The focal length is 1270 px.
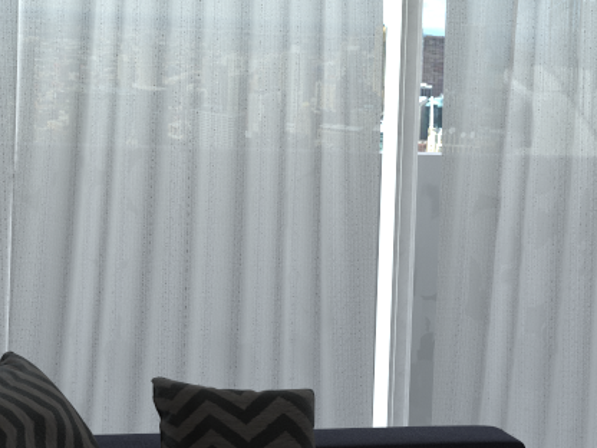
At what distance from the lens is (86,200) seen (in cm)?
368

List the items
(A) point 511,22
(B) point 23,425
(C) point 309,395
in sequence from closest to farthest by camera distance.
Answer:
(B) point 23,425 → (C) point 309,395 → (A) point 511,22

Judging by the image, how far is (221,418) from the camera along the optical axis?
307 centimetres

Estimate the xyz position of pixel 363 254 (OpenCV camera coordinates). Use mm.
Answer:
(197, 92, 3918)

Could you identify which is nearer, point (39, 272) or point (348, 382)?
point (39, 272)

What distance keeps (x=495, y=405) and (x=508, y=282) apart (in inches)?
15.2

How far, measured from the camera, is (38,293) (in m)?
3.66

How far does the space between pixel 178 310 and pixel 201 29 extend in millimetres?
831

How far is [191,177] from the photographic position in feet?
12.2

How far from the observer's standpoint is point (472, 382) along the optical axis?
13.1ft

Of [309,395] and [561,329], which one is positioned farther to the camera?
[561,329]

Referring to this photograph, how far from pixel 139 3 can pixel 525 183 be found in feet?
4.31

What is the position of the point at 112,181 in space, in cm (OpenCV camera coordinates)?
(-54, -12, 366)

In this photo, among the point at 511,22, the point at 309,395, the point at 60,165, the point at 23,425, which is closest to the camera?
the point at 23,425

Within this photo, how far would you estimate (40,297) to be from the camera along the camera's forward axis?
3656mm

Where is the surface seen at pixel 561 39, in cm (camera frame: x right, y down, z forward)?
(82, -58, 398)

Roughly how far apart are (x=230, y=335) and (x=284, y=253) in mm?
294

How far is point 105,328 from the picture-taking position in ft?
12.2

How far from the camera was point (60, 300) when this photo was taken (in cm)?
361

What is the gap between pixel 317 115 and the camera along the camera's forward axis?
3.78 m

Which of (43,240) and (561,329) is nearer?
(43,240)

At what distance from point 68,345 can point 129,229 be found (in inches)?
14.9

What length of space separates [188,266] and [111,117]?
497 millimetres
